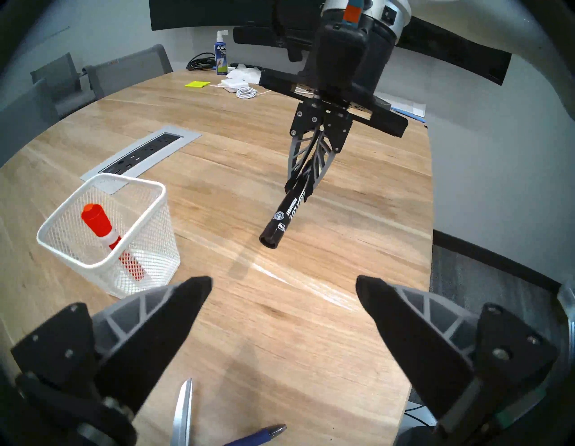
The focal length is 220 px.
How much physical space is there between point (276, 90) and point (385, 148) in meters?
0.398

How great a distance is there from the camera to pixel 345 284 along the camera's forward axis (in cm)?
26.0

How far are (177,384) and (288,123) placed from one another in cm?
58.0

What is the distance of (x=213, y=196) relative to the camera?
349mm

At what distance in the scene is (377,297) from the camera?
0.307ft

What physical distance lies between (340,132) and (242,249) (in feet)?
0.594

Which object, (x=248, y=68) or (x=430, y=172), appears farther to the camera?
(x=248, y=68)

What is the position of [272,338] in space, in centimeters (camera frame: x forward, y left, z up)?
(21.2, 1.4, -11.7)

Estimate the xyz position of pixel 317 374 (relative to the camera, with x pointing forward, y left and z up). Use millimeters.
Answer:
(192, -29, -144)

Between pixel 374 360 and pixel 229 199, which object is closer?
pixel 374 360

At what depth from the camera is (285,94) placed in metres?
0.209

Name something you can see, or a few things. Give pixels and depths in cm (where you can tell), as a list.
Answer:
- white mesh pen holder [149,249]
- orange-capped marker [96,219]: 15.3 cm

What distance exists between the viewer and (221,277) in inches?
9.96

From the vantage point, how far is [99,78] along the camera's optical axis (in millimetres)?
691

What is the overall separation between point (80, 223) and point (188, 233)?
0.428 ft

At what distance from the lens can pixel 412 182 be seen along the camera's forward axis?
0.425 metres

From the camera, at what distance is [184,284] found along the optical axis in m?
0.092

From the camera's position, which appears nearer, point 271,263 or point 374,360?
point 374,360
